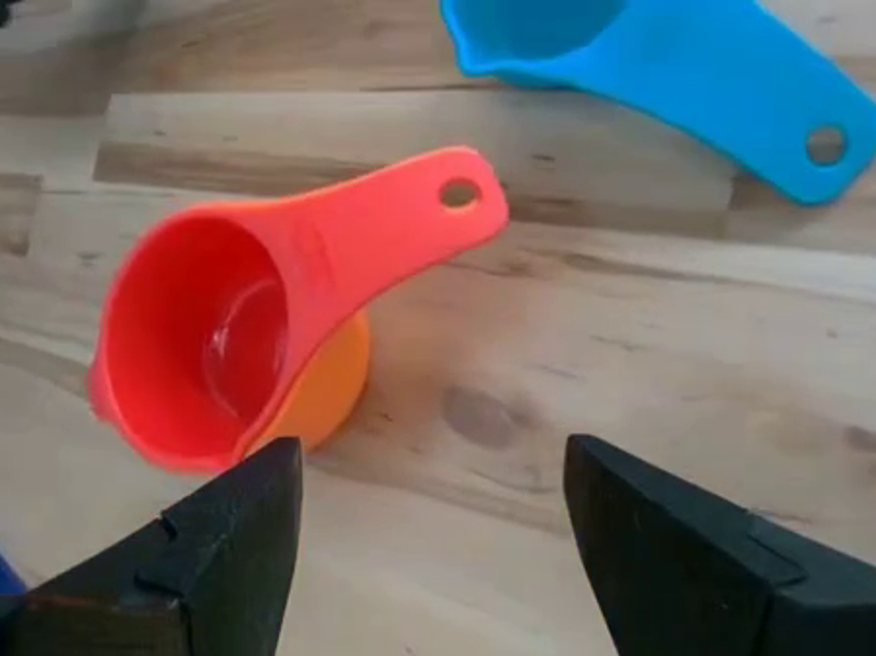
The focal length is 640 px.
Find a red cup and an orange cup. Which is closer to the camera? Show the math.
Red cup: at (233, 342), depth ≈ 23.7 cm
Orange cup: at (328, 381), depth ≈ 20.3 cm
Depths: 20.3 < 23.7
Closer to the camera: orange cup
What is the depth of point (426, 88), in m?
0.228
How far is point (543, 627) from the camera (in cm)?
19.2
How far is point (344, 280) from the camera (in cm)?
17.3
